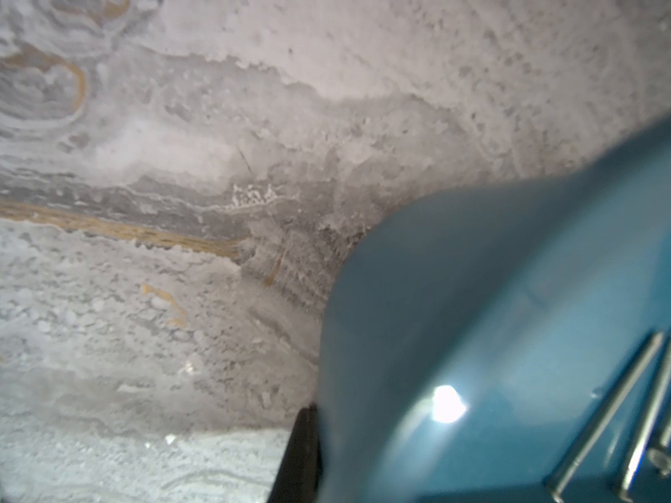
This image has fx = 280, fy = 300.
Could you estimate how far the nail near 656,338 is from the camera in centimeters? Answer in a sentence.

That's 10.4 centimeters.

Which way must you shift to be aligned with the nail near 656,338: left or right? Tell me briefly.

Hmm, right.

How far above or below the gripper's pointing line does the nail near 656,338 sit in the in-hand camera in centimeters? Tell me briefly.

About 1.5 centimeters up.

